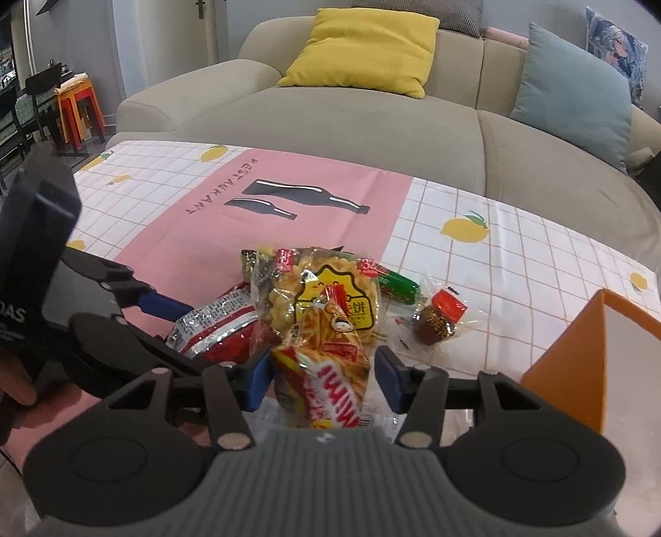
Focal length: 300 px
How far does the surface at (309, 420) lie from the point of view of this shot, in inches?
4.9
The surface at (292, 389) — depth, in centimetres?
12.6
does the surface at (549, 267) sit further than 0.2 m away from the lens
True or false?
true
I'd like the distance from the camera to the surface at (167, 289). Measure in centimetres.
28.2
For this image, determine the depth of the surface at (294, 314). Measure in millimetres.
170
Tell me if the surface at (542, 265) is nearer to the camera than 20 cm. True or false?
false
